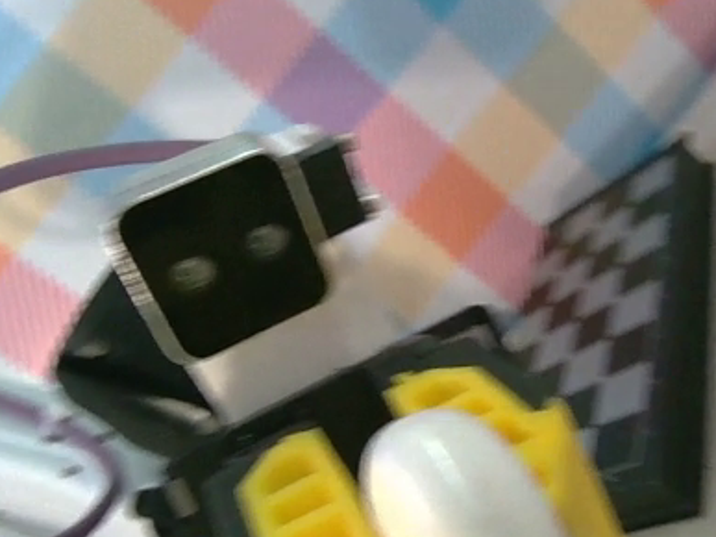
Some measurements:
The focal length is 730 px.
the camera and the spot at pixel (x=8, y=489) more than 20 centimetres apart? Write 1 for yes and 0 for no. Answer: 1
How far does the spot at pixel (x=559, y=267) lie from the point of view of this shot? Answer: 65.6 centimetres
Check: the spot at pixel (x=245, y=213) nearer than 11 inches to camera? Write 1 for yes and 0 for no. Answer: 1
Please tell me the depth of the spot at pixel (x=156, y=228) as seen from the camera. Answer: 16.0 centimetres
